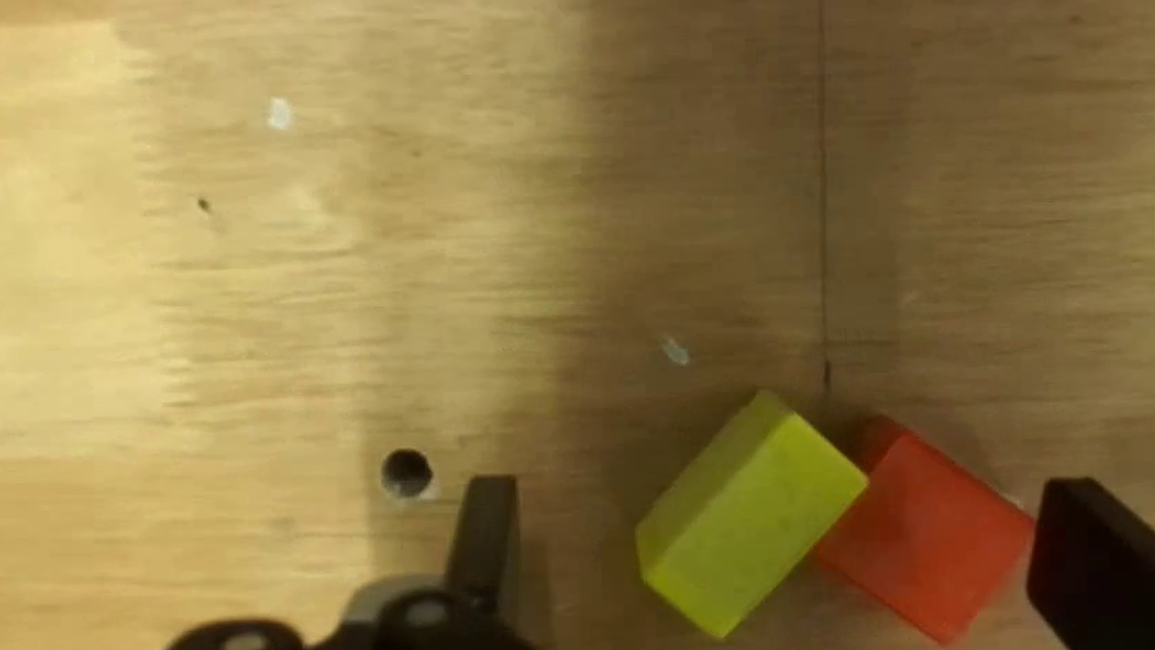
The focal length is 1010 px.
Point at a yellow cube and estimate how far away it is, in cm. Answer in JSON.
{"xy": [758, 498], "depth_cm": 16.4}
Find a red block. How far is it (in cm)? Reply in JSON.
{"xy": [929, 543], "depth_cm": 17.6}
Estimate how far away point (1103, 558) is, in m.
0.143
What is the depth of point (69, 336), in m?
0.187
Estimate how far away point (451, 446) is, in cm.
19.1
